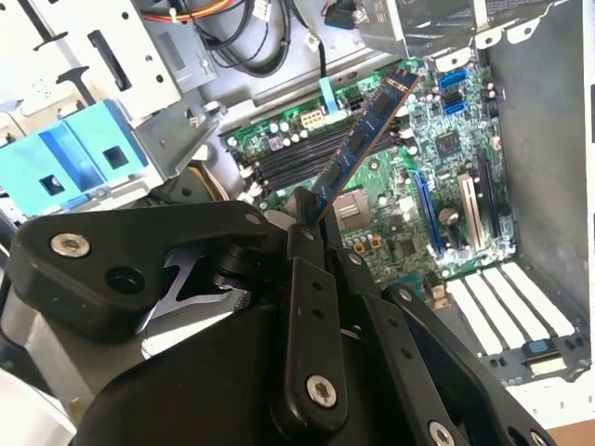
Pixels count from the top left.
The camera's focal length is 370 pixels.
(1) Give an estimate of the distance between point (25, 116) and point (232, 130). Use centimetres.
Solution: 17.7 cm.
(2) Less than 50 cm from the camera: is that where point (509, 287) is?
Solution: Yes.
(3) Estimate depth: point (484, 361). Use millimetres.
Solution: 327 mm.
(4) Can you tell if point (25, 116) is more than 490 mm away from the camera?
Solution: No.
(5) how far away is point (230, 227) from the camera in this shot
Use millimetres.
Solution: 100 mm.
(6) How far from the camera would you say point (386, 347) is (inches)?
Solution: 3.1 in.
